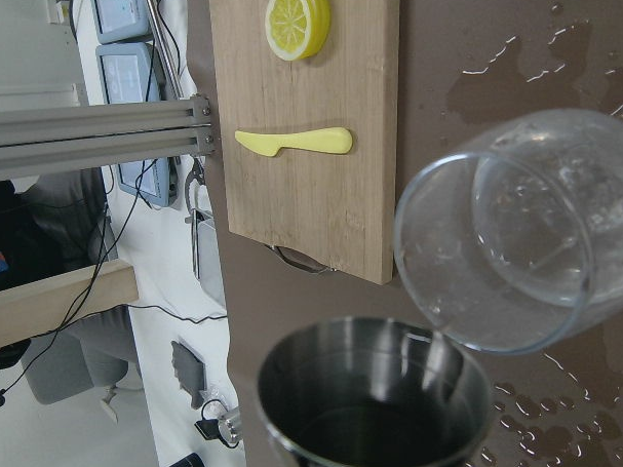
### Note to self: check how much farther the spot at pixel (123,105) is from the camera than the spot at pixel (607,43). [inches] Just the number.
9.4

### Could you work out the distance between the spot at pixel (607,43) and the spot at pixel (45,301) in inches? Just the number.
45.0

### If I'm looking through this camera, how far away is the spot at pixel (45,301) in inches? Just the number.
42.4

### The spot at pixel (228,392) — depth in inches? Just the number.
38.2

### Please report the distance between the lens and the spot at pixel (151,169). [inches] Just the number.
35.7

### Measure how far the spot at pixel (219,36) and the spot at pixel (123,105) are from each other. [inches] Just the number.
4.9

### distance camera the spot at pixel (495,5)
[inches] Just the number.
12.1

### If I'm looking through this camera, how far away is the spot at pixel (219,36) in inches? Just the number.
19.9

